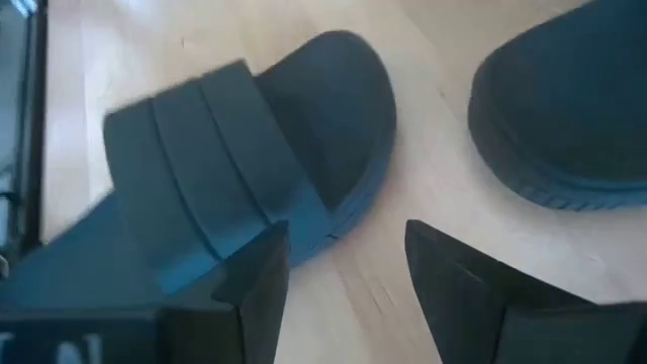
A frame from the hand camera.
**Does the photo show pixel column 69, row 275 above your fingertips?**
no

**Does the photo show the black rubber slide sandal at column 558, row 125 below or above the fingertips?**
above

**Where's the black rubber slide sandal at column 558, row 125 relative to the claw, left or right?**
right

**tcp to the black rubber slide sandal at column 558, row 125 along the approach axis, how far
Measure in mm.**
17

